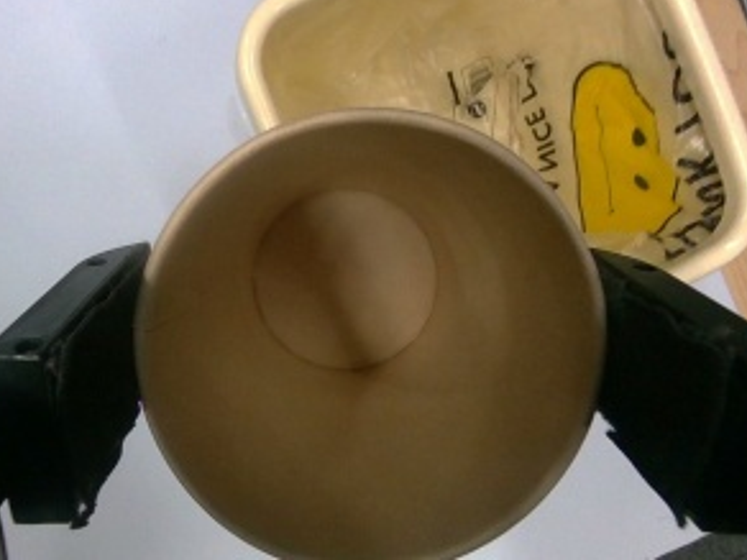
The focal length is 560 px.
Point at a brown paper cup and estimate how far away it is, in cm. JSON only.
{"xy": [372, 331], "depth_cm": 15.9}
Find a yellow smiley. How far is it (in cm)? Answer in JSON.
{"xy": [628, 149], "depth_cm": 25.2}
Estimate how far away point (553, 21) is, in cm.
26.0
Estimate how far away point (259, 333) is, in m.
0.148
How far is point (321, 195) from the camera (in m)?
0.149
